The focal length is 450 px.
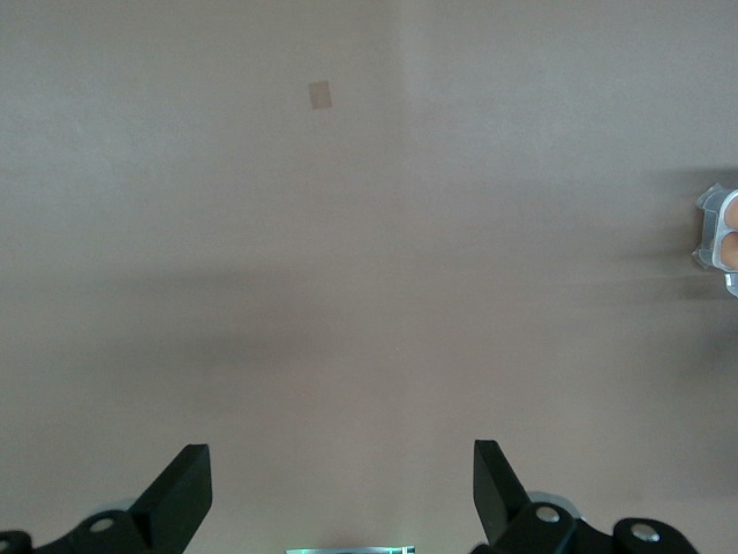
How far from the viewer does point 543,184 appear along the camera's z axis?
0.55 metres

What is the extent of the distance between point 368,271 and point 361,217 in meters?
0.07

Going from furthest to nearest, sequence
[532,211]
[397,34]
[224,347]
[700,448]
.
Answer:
1. [700,448]
2. [224,347]
3. [532,211]
4. [397,34]

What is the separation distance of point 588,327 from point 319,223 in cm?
38.1

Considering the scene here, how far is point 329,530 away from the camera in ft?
2.17

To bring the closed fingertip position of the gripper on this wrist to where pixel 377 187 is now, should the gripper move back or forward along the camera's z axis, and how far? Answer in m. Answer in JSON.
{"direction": "forward", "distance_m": 0.388}

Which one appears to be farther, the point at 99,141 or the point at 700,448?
the point at 700,448

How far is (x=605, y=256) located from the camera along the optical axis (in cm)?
57.5

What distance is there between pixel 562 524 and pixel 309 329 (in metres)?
0.51

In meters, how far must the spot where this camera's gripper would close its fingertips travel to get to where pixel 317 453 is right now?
0.51

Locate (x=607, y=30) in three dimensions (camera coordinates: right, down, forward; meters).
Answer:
(0.272, -0.291, 0.514)

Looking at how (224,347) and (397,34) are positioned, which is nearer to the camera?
(397,34)

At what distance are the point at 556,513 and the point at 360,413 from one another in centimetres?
53.8

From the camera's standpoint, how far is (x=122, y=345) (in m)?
0.59

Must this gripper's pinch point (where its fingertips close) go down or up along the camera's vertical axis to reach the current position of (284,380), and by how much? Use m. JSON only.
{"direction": "down", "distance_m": 0.072}

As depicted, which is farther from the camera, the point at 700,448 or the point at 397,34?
the point at 700,448

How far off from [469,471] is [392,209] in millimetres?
390

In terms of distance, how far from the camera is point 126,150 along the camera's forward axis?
21.24 inches

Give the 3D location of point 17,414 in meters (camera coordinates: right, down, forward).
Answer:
(-0.493, 0.185, 0.616)

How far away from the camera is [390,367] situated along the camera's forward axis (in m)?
0.61

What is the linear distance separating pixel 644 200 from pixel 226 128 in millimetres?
524

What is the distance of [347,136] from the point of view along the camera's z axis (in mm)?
538

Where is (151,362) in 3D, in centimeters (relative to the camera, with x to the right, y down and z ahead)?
(-29.9, 10.9, 60.1)

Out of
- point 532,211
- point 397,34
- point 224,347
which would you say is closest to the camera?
point 397,34

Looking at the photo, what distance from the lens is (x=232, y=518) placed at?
65.7 cm

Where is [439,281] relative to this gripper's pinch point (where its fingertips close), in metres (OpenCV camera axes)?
(0.097, -0.063, 0.416)

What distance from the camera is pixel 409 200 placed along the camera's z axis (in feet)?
1.83
